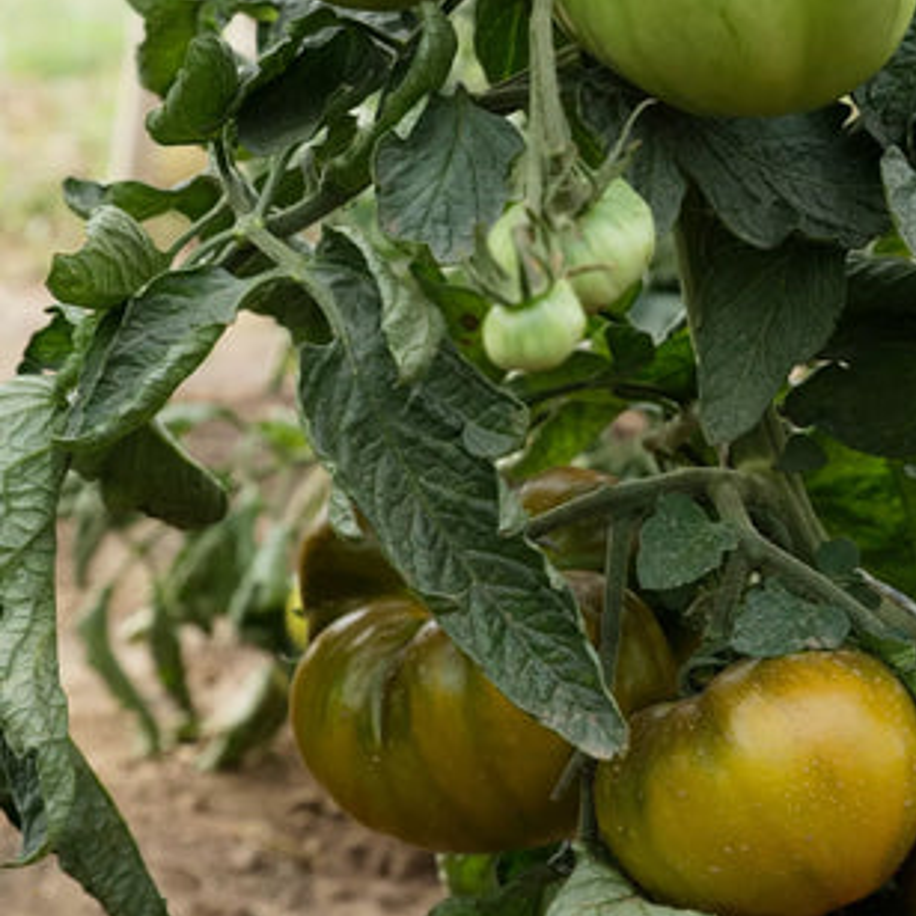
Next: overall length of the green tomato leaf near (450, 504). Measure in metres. 0.137 meters
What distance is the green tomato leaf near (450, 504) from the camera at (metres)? 0.803 meters
